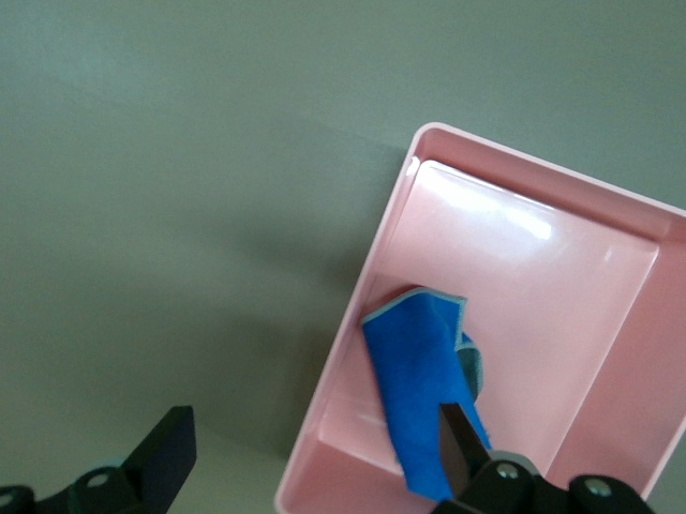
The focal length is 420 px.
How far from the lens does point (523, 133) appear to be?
361 millimetres

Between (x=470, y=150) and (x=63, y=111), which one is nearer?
(x=470, y=150)

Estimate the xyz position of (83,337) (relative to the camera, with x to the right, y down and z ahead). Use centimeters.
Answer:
(-28.5, 8.6, 44.6)

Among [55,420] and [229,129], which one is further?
[55,420]

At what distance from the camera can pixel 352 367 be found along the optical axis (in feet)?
1.341

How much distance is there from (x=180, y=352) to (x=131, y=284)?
0.088 metres

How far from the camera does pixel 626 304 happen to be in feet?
1.199

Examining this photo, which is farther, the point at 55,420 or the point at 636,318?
the point at 55,420

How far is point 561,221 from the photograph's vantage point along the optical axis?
0.363m

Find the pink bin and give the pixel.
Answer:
(556, 269)

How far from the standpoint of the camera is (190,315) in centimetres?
42.5

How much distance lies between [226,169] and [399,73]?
18.4 cm

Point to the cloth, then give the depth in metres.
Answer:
(412, 396), 0.358 metres

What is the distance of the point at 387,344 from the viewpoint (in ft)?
1.195

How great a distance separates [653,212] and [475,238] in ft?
0.442

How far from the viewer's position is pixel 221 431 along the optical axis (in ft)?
1.432

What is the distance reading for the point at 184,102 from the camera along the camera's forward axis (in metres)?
0.399

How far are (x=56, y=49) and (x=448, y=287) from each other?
45.2 cm

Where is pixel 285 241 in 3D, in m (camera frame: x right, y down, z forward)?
(-0.058, -0.017, 0.403)
